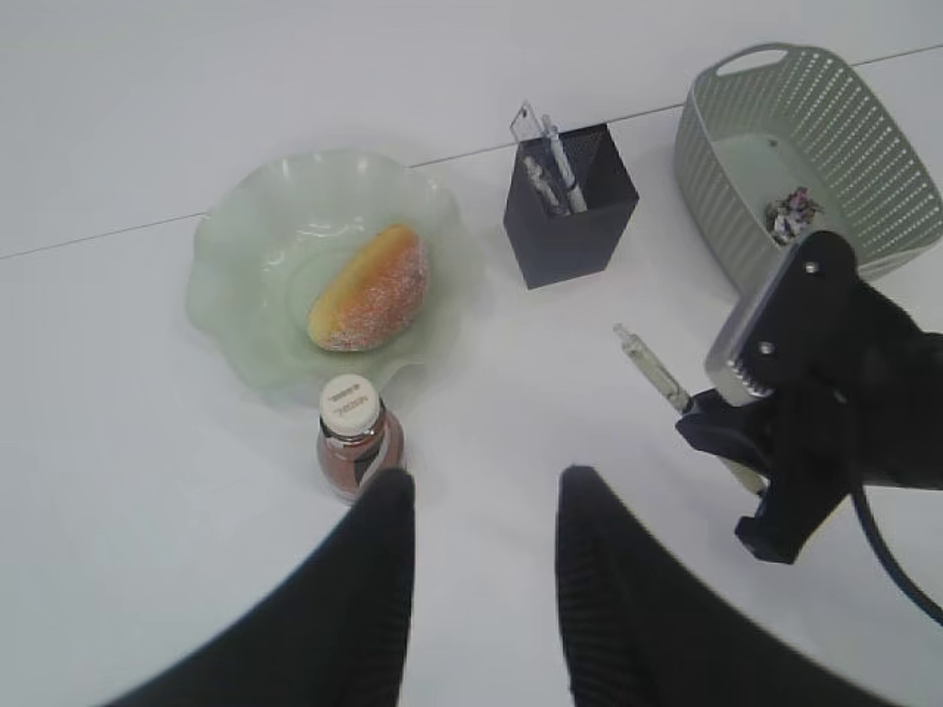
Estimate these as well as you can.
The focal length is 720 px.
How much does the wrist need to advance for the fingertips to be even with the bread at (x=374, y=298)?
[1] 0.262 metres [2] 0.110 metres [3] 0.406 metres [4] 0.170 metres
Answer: 3
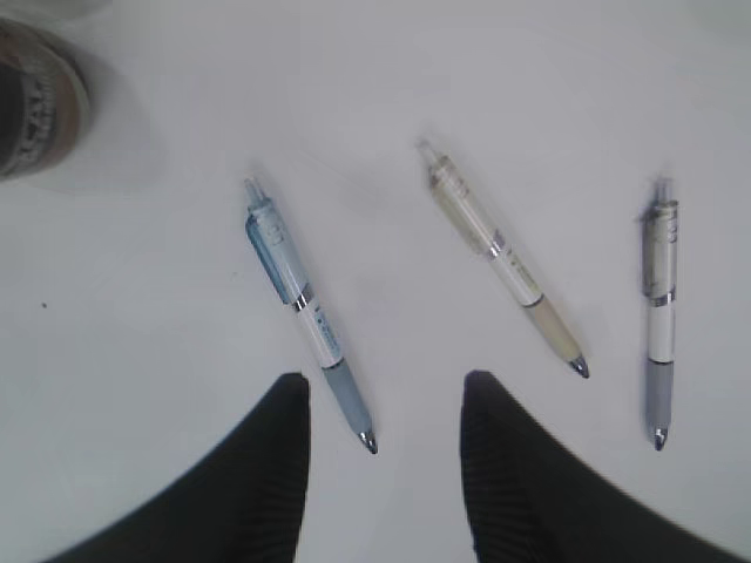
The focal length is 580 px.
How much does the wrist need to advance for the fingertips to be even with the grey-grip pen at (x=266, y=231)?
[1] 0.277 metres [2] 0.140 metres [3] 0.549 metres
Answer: 2
